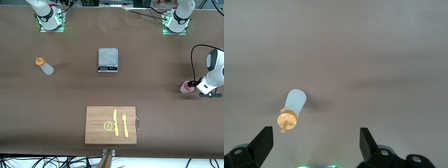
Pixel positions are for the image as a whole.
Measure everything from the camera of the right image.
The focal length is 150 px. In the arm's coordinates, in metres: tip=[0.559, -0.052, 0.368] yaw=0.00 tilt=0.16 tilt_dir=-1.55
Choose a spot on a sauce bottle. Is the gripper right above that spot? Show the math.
Sauce bottle: at (293, 112)
Going straight down, the gripper lands at: (322, 64)
Error right in the image ≈ -0.082 m
Error up in the image ≈ -0.110 m
Image right, in the arm's axes = (cos(yaw), sin(yaw)) = (cos(0.00), sin(0.00)) = (1.000, 0.000)
Image up, in the arm's axes = (-sin(yaw), cos(yaw)) = (0.000, 1.000)
Move = error right × image right + error up × image up = -0.082 × (1.000, 0.000) + (-0.110) × (0.000, 1.000) = (-0.082, -0.110) m
New position = tip + move = (0.559, -0.052) + (-0.082, -0.110) = (0.477, -0.162) m
Length of the move = √((-0.082)² + (-0.110)²) = 0.137 m
Lined up (within 0.02 m)? 0.137 ≥ 0.02, so no
